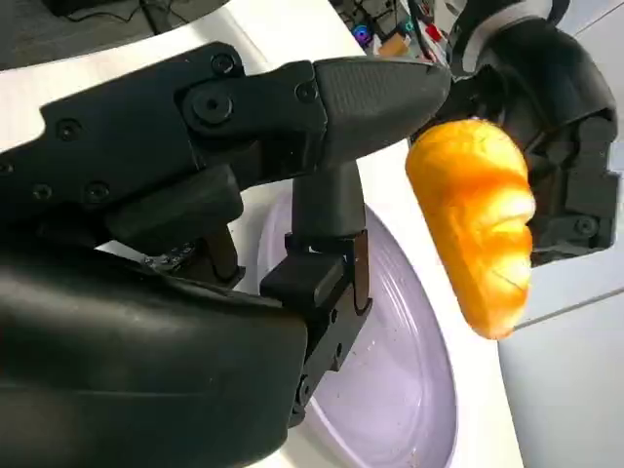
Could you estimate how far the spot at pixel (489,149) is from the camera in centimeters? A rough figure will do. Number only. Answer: 14
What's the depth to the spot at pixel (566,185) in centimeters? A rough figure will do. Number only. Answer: 16
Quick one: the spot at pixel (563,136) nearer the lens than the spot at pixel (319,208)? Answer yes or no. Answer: No.
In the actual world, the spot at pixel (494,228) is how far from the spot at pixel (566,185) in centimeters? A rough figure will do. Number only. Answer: 6
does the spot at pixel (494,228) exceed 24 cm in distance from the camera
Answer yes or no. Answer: No.
